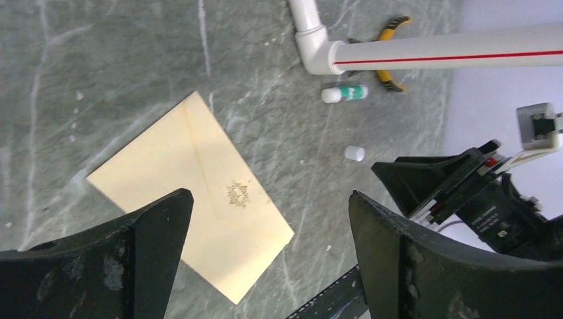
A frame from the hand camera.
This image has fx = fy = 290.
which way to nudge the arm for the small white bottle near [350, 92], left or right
Right.
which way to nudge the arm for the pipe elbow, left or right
Right.
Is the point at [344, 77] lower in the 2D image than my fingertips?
No.
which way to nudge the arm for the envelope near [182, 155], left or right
Left.
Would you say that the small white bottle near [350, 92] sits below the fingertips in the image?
No.
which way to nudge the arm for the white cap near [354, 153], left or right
Right.
